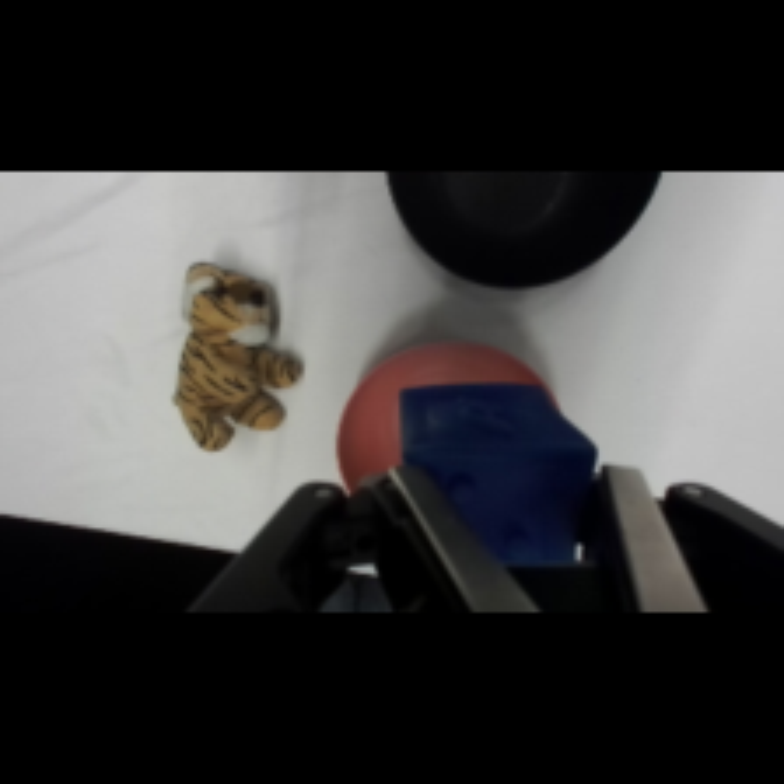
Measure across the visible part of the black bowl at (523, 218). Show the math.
Actual size ≈ 14.3 cm
Opposite edges: (411, 231), (624, 231)
Size in pixels = 624 - 411 = 213 px
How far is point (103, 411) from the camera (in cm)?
39.0
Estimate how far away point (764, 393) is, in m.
0.371
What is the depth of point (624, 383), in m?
0.371
